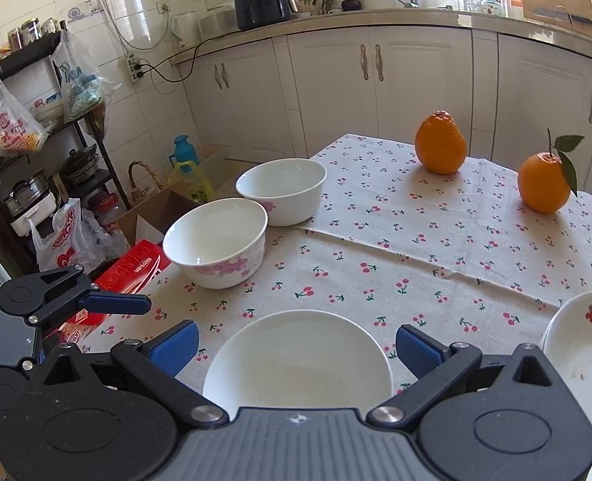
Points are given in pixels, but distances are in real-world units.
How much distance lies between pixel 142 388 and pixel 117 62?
1824 mm

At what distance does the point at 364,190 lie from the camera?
408 millimetres

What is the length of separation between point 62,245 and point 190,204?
0.55 metres

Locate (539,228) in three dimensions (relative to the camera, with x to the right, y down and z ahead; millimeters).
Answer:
(305, -19, 296)

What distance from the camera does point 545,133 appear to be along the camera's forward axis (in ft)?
2.31

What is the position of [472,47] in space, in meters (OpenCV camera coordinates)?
(0.552, -0.619, 0.708)

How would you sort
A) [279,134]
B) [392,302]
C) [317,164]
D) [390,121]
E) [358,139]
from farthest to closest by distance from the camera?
[279,134] → [390,121] → [358,139] → [317,164] → [392,302]

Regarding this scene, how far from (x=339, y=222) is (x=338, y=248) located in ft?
0.14

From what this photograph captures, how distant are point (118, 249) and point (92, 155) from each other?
1.838 ft

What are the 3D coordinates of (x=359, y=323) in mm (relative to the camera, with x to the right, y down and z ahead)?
(53, 70, 248)

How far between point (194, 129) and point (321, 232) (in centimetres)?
176.3

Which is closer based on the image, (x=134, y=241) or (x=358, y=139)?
(x=358, y=139)

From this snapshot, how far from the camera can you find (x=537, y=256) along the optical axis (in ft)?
0.86

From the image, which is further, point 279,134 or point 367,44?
point 279,134

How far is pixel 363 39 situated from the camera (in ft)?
3.02

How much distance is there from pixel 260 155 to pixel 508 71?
4.231 feet

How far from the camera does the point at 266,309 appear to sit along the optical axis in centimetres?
27.7

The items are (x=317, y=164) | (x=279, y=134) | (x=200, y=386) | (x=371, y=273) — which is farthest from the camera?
(x=279, y=134)

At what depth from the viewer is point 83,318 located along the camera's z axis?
1.629ft

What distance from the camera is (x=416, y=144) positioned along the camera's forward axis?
42.0 centimetres

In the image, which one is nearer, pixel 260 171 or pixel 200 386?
pixel 200 386

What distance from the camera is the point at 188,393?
0.202 ft

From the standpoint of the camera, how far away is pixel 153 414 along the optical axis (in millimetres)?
51
